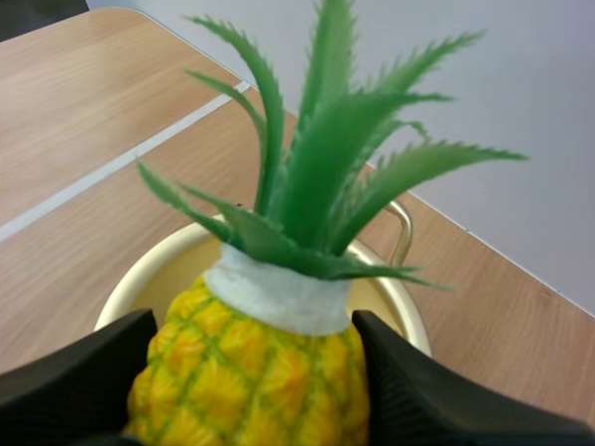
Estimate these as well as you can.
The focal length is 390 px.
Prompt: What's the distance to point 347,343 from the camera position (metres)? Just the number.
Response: 0.094

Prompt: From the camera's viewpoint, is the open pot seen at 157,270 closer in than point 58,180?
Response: yes

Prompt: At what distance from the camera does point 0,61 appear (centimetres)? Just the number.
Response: 38.4

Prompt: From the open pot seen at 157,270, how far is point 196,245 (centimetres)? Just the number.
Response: 2.5

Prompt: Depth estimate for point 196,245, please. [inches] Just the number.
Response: 8.4

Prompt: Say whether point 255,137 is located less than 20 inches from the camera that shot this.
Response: yes

